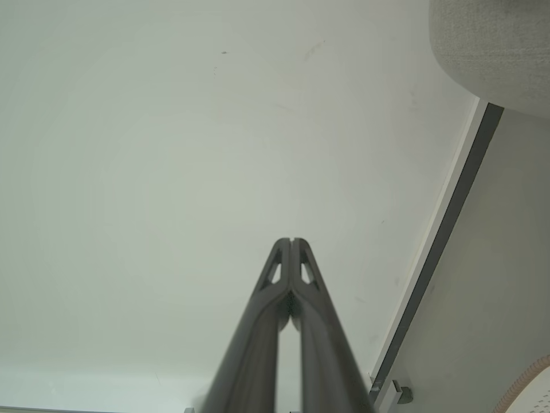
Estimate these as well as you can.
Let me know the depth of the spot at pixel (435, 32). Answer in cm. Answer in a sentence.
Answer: The spot at pixel (435, 32) sits about 30.8 cm away.
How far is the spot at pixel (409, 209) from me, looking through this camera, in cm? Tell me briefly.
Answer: Estimated at 68.8 cm.
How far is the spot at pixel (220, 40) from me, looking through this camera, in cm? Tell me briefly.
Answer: 53.2 cm, roughly.
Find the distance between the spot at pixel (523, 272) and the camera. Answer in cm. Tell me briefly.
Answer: 49.7 cm or so.
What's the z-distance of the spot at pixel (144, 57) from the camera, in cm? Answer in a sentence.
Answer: It's 54.3 cm away.
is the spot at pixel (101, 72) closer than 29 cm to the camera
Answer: Nope
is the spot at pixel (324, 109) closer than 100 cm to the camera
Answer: Yep
